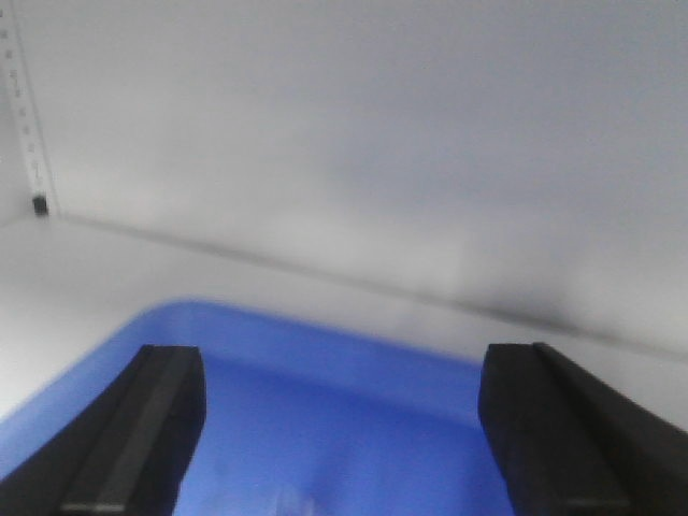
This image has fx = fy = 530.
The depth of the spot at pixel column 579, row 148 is 40.2 centimetres.
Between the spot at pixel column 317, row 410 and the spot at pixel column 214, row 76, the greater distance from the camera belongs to the spot at pixel column 214, row 76.
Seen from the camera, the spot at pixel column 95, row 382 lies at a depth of 34.0 centimetres.
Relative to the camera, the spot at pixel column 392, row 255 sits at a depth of 49.5 centimetres.
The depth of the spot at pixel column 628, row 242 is 41.6 centimetres.
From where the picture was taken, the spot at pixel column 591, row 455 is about 8.0 centimetres away.
